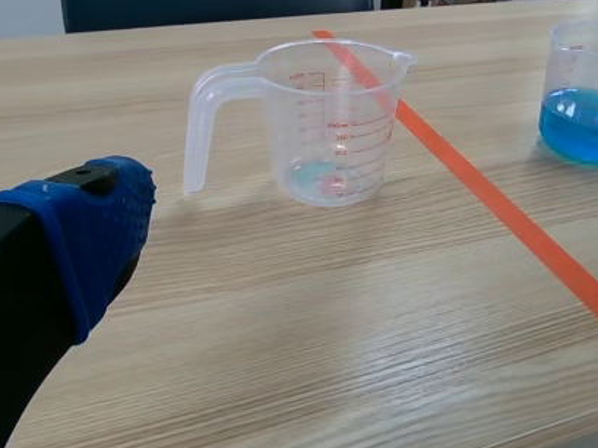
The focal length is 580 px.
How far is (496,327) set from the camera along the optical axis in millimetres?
288

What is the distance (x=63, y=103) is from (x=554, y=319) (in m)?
0.425

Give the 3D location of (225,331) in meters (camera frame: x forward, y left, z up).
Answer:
(0.287, 0.035, -0.052)

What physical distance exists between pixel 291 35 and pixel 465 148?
0.993 feet

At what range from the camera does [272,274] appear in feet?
1.054

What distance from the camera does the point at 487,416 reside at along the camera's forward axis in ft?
0.808

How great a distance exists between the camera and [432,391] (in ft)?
0.844

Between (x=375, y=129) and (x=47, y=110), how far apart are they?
300 millimetres

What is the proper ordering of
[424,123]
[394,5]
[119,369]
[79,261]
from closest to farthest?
[79,261] < [119,369] < [424,123] < [394,5]

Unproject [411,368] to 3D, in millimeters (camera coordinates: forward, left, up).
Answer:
(268, -52, -67)

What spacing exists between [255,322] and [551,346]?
14.6 centimetres

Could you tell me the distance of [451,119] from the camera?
1.588 ft

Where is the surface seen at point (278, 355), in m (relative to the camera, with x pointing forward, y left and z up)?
(0.275, 0.009, -0.061)

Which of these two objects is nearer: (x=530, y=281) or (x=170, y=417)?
(x=170, y=417)

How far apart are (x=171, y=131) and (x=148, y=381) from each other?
247 mm

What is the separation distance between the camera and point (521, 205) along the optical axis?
37.7 cm

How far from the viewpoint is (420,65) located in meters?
0.589

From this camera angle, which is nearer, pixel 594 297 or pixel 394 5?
pixel 594 297

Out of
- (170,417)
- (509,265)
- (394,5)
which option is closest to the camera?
(170,417)

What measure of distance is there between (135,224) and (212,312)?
196 millimetres

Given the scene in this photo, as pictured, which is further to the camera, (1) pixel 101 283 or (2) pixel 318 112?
(2) pixel 318 112

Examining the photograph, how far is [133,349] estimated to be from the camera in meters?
0.278

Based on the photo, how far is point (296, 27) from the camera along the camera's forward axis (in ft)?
2.250
